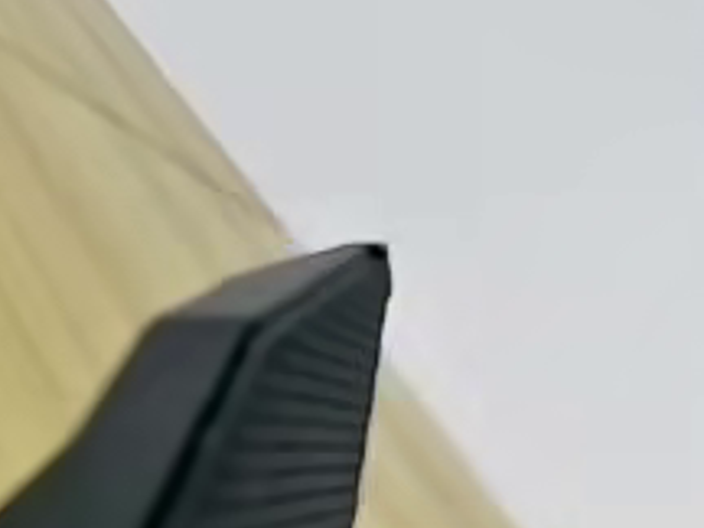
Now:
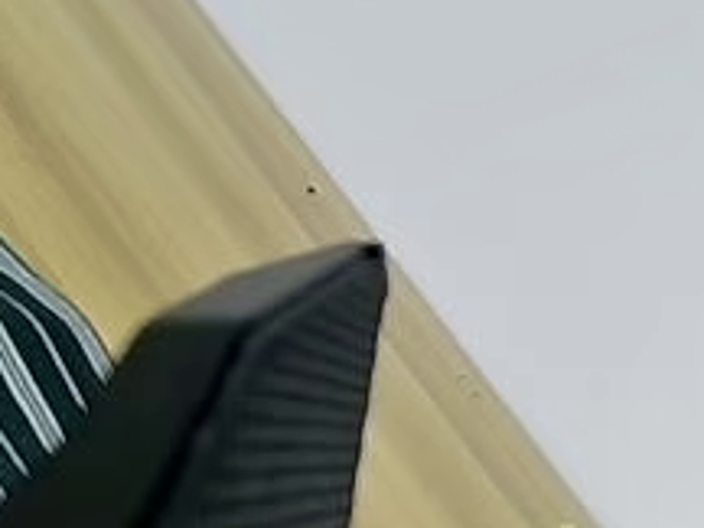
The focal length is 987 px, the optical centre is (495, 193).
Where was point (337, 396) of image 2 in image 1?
on the gripper
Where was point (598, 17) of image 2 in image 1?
out of view
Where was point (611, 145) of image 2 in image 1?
out of view
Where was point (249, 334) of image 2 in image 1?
on the gripper
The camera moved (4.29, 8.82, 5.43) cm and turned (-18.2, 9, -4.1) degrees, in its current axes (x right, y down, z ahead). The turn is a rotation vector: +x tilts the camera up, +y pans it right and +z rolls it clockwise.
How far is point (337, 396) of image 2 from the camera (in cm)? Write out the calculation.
Match in image 1: it moves with the camera, so can't triangulate
Estimated depth ≈ 8.8 cm
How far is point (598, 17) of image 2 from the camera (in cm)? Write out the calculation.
Match in image 1: out of view, so can't triangulate
Estimated depth ≈ 65.8 cm
